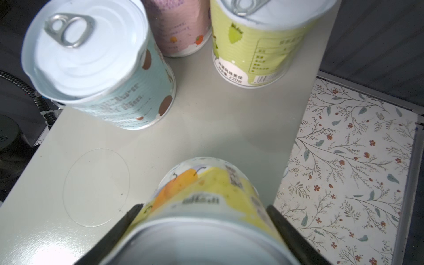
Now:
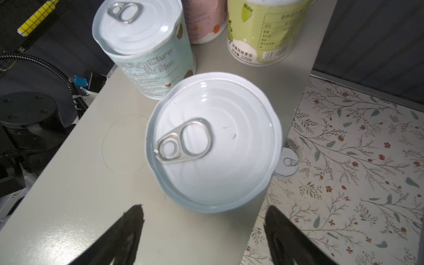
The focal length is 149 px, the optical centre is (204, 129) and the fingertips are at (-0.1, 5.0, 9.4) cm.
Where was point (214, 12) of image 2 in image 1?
[195, 21]
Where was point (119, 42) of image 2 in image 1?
[62, 76]
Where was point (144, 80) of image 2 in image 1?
[106, 116]
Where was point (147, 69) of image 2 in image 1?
[106, 109]
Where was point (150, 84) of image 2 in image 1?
[116, 118]
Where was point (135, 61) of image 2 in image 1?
[87, 104]
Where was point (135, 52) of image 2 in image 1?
[85, 93]
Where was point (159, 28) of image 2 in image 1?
[117, 56]
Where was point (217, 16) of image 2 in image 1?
[199, 26]
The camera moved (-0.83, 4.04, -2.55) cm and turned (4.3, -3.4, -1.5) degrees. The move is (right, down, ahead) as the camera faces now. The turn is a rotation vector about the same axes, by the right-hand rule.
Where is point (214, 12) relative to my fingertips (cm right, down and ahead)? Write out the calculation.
In image 1: (195, 21)
Lens distortion: small
Corrected for the turn = (195, 21) rotated by (-4.3, 3.4, 1.5) degrees = (207, 37)
Parallax in y = 37 − 12 = 25 px
Pixels from centre = 37 − 129 = -92 px
Depth = (focal length × move down − pixels from centre × move ahead) / parallax = (149 × 4.04 − (-92) × (-2.55)) / 25 = (601.96 − 234.6) / 25 = 367.36 / 25 = 14.7 cm
Right of the camera ≈ 1.0 cm
Down from the camera ≈ -10.9 cm
From the fingertips = (right, down, depth) − fingertips = (1.0, -10.9, 14.7) − (-0.1, 5.0, 9.4) = (1.1, -15.9, 5.3) cm
Between the fingers? no
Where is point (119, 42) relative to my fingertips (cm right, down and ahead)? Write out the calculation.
In image 1: (62, 76)
Lens distortion: small
Corrected for the turn = (62, 76) rotated by (-4.3, 3.4, 1.5) degrees = (82, 87)
Parallax in y = 87 − 42 = 45 px
Pixels from centre = 87 − 129 = -42 px
Depth = (focal length × move down − pixels from centre × move ahead) / parallax = (149 × 4.04 − (-42) × (-2.55)) / 45 = (601.96 − 107.1) / 45 = 494.86 / 45 = 11.0 cm
Right of the camera ≈ -6.3 cm
Down from the camera ≈ -6.0 cm
From the fingertips = (right, down, depth) − fingertips = (-6.3, -6.0, 11.0) − (-0.1, 5.0, 9.4) = (-6.2, -11.0, 1.6) cm
Between the fingers? no
